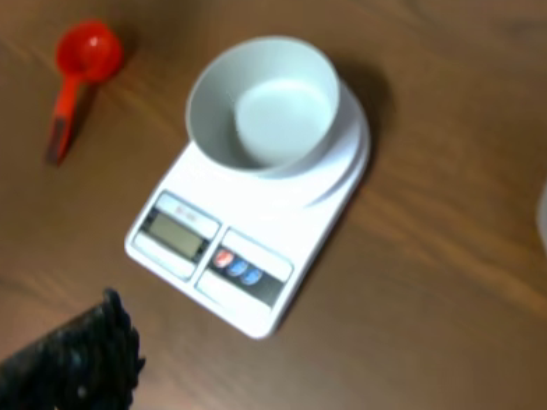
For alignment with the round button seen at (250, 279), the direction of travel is left.
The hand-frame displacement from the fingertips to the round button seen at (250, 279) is 7.4 cm to the left, 16.2 cm down and 21.3 cm forward.
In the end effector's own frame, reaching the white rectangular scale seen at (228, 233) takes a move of 9.6 cm to the left, 13.7 cm down and 24.1 cm forward.
